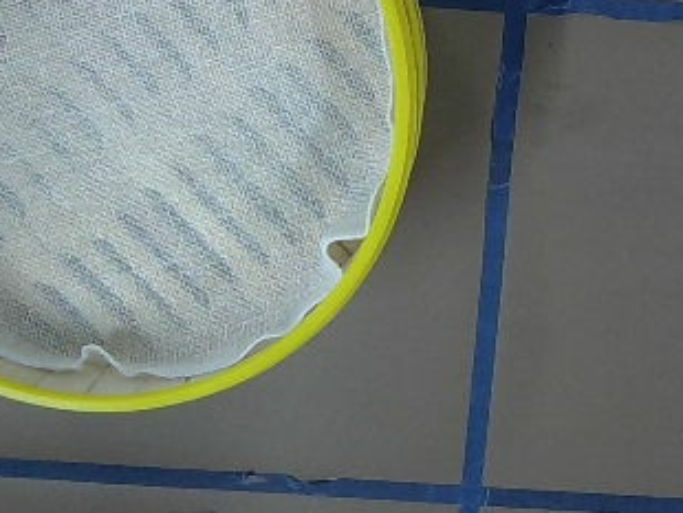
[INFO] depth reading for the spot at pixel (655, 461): 496 millimetres
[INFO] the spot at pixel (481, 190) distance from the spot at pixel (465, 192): 7 millimetres
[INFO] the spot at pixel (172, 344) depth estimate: 395 millimetres
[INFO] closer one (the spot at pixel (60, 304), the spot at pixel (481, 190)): the spot at pixel (60, 304)
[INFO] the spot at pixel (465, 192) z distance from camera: 466 millimetres
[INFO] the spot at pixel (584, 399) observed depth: 490 millimetres
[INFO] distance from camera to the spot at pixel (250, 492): 516 millimetres
